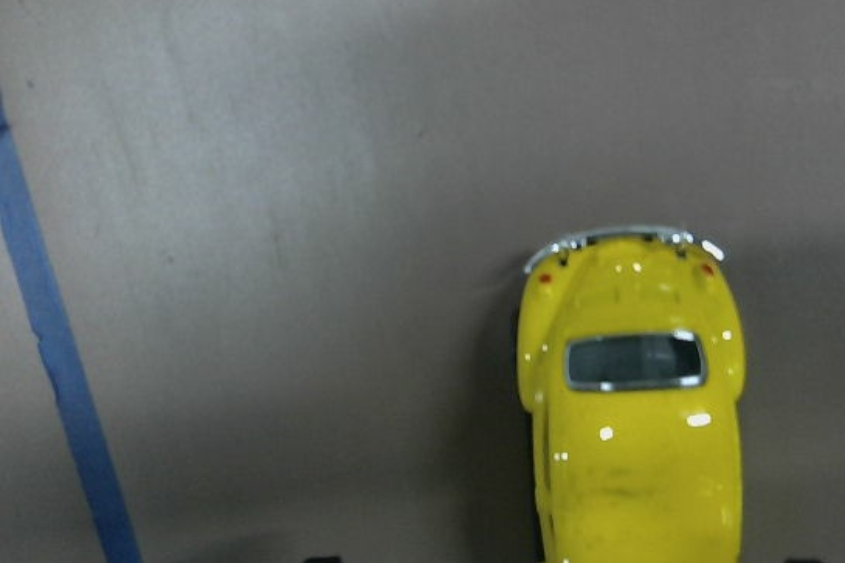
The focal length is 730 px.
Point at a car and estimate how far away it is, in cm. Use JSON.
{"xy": [634, 470], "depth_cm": 14.0}
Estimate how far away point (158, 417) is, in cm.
17.8
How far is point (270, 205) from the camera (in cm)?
16.6
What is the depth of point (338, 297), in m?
0.169
